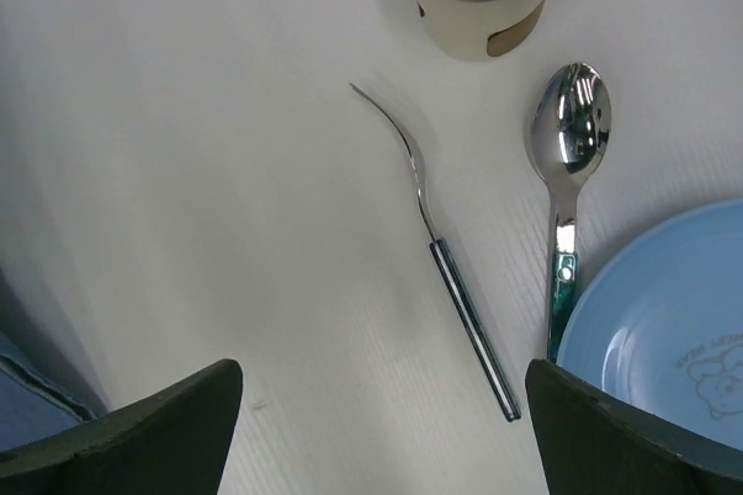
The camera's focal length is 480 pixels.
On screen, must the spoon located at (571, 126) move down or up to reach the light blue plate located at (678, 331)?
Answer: Down.
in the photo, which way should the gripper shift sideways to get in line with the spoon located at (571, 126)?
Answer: Right.
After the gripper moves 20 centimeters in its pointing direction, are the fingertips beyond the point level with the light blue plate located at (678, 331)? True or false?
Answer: True.
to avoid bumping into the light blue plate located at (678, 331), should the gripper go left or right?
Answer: Left.
